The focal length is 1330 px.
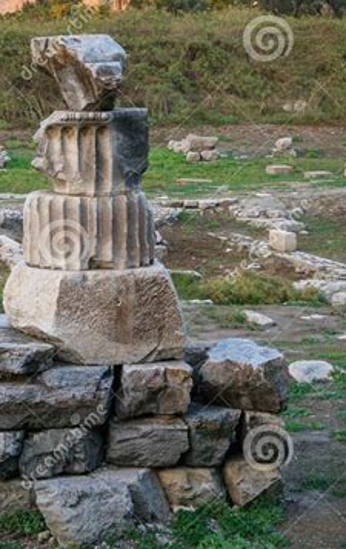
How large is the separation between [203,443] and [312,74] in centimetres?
2802

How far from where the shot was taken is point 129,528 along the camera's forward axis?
271 inches

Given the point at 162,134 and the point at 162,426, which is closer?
the point at 162,426

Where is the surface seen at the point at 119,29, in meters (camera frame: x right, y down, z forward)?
(-1.45, -6.57, 35.52)

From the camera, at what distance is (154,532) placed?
6.91 meters

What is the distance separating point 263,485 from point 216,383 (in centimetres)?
60

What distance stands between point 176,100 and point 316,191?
11.3m

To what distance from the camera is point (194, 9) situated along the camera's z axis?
157 ft

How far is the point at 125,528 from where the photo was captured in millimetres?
6860

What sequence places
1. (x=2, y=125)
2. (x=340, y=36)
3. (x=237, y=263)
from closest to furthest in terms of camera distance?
(x=237, y=263) → (x=2, y=125) → (x=340, y=36)

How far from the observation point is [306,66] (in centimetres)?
3461

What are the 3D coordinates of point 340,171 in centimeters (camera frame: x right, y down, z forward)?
(308, -189, 2441)

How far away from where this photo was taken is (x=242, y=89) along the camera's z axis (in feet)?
108

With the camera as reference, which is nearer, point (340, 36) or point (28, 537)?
point (28, 537)

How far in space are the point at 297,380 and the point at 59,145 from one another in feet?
11.6

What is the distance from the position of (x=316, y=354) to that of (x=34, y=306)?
14.3 ft

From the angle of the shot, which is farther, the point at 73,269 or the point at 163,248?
the point at 163,248

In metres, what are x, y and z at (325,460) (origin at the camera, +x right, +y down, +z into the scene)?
(0.92, 1.12, 8.21)

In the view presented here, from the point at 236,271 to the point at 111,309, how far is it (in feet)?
27.4

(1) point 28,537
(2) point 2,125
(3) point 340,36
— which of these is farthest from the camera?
(3) point 340,36

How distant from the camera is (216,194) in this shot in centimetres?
2113

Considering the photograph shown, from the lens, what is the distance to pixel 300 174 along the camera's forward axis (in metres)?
23.8

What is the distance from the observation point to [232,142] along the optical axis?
28.2 metres
